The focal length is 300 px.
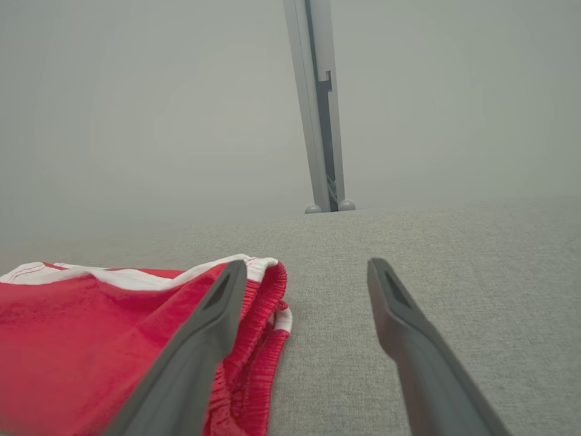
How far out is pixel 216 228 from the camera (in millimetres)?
382

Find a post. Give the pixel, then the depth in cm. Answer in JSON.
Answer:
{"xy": [318, 103], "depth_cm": 59.6}

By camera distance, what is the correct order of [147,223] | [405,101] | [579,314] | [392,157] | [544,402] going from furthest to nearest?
1. [147,223]
2. [392,157]
3. [405,101]
4. [579,314]
5. [544,402]

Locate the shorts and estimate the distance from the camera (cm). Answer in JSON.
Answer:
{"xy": [67, 338], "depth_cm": 22.2}

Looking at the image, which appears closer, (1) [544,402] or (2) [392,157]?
(1) [544,402]

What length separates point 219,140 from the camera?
639mm

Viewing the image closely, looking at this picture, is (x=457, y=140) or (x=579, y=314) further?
(x=457, y=140)

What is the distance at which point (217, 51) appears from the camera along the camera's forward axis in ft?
1.849

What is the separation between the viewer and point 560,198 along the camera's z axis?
32.8 centimetres

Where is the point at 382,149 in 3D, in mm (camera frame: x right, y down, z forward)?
(188, -140, 614)

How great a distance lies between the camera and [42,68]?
60.4cm

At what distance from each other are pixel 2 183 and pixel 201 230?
697 mm

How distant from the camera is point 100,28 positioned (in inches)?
22.16

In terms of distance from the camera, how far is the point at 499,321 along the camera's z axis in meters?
0.178

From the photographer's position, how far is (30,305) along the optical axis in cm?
25.6

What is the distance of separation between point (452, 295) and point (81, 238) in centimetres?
47.9

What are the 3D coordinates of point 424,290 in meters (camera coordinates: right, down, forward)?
(0.100, 0.054, 0.214)

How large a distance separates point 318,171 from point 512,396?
556 mm

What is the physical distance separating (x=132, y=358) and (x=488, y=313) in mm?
235
